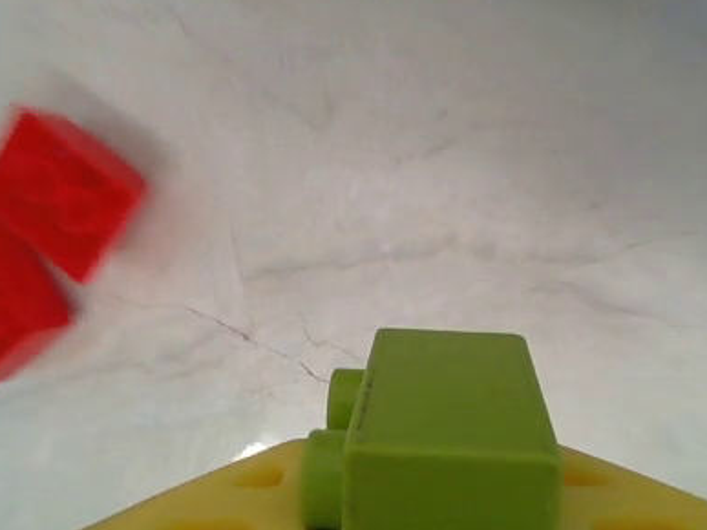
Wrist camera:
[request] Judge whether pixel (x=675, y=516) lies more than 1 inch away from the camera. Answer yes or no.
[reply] Yes.
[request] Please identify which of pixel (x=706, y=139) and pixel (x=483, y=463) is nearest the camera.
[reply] Pixel (x=483, y=463).
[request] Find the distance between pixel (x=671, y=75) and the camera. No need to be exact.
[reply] 7 inches.
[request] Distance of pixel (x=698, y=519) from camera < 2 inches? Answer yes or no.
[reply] No.
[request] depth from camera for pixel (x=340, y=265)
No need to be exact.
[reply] 8 inches.
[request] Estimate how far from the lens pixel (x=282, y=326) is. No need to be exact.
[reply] 9 inches.
